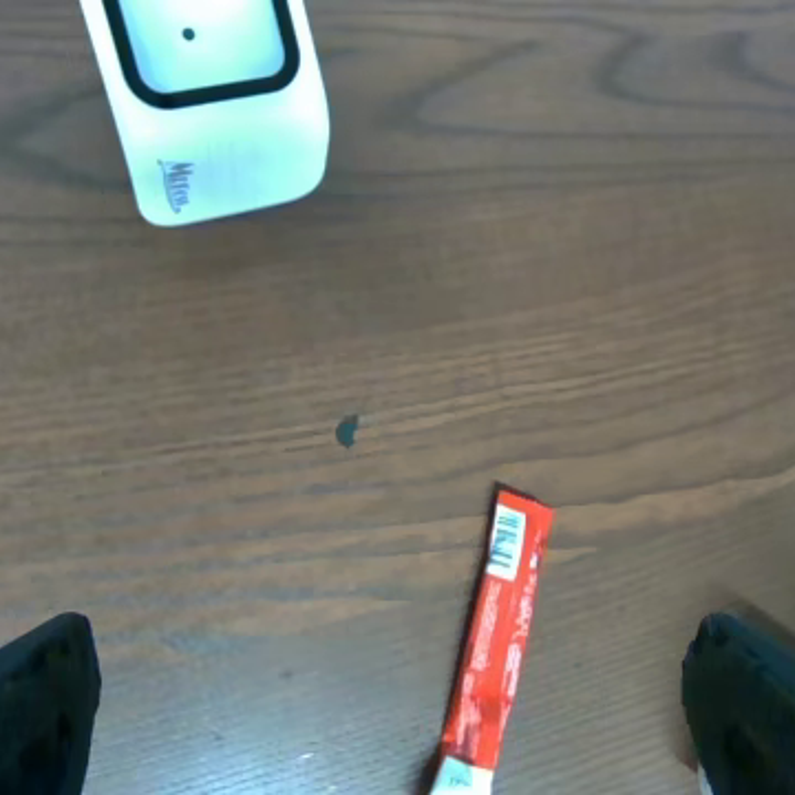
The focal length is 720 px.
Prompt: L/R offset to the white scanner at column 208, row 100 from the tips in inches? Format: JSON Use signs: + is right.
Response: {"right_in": -2.9}

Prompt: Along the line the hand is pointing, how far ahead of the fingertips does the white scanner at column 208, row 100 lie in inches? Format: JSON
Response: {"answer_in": 9.6}

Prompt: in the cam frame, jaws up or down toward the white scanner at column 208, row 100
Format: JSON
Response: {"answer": "up"}

